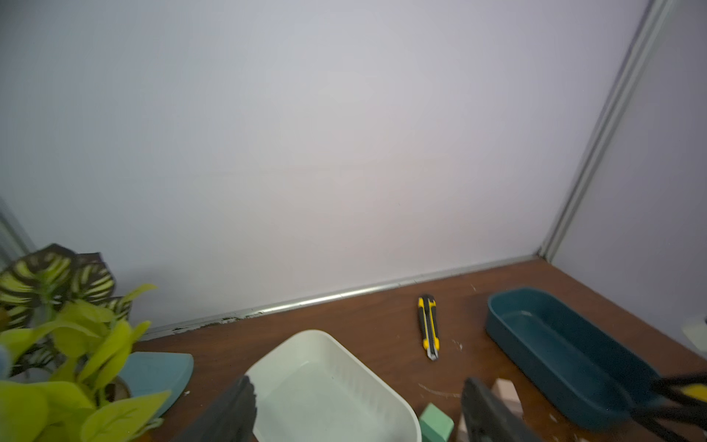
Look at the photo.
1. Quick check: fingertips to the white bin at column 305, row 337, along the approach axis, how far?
The white bin at column 305, row 337 is 25.5 centimetres ahead.
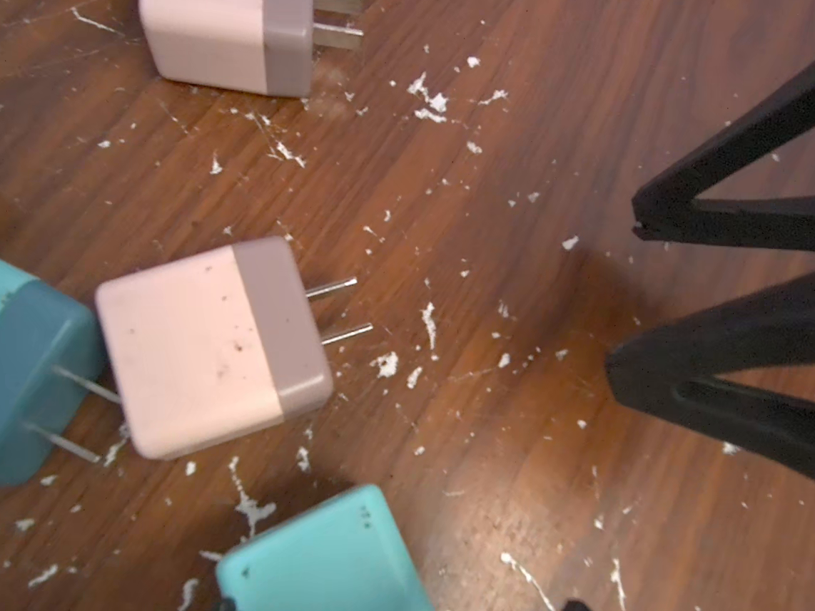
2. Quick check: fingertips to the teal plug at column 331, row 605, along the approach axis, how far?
The teal plug at column 331, row 605 is 0.5 centimetres ahead.
